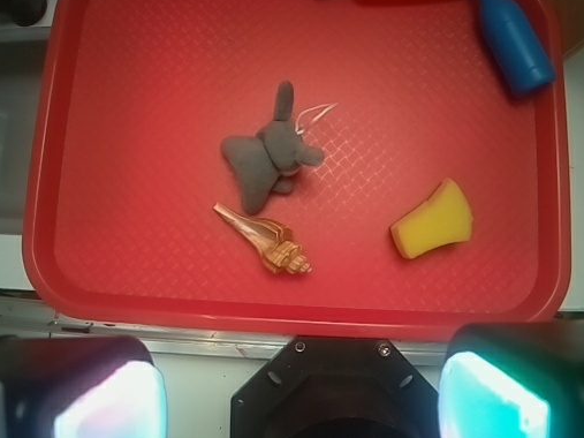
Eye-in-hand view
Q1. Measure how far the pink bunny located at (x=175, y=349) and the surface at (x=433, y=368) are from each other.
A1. not in frame

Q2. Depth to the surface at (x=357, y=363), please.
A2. approx. 25.8 centimeters

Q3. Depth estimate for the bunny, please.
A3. approx. 27.5 centimeters

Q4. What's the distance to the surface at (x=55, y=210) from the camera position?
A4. approx. 29.5 centimeters

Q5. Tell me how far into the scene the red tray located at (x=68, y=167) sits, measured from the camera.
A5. approx. 29.9 centimeters

